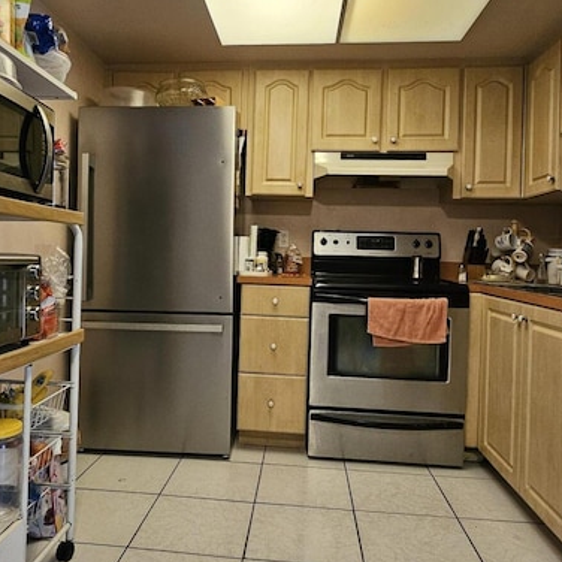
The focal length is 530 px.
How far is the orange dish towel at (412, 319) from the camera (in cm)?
244.5
